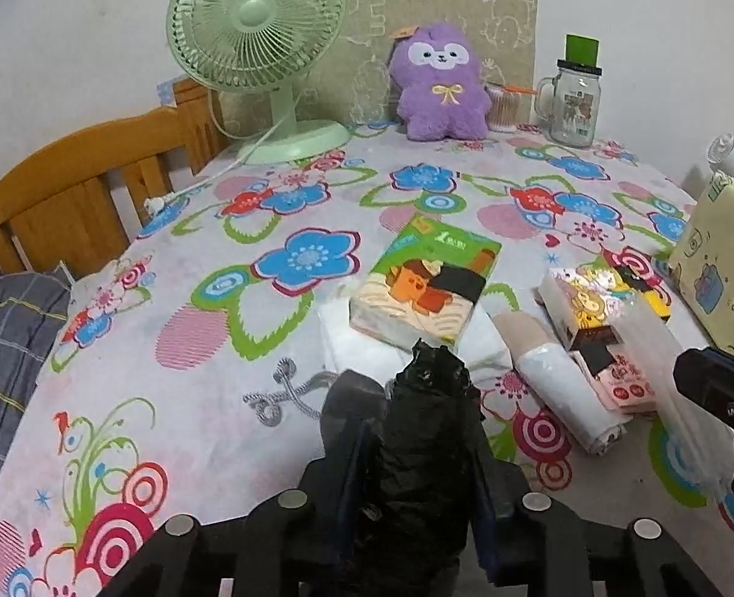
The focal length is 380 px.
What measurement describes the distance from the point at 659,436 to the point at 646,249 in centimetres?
19.9

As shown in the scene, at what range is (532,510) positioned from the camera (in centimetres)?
6.6

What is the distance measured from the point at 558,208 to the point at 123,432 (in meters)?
0.39

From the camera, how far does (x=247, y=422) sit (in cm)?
17.8

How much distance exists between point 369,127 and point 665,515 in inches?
25.09

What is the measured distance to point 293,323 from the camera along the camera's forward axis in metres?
0.23

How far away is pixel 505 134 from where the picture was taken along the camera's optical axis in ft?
1.78

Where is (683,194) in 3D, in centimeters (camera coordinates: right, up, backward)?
(43.6, 16.1, -37.9)

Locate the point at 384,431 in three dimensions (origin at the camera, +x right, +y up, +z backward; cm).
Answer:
(0.4, -3.4, -9.2)

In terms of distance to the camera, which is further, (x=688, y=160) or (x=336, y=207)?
(x=688, y=160)

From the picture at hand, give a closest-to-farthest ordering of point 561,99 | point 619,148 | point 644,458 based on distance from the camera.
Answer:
point 644,458 < point 561,99 < point 619,148

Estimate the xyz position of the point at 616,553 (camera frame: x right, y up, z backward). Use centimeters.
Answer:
(5.1, -5.3, -5.3)

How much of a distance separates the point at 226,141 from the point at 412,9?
0.40 metres

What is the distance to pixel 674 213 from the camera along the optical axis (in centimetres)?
33.0

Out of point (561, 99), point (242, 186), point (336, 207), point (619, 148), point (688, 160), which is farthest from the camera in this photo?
point (688, 160)

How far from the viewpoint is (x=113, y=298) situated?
27.8 cm

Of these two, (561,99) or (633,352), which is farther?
(561,99)

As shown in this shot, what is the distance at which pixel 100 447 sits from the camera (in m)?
0.17

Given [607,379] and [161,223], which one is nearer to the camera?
[607,379]

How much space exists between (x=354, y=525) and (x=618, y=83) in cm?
82.5

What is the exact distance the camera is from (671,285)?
229mm

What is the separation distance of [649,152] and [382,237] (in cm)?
72.8

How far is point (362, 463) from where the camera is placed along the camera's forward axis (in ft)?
0.31
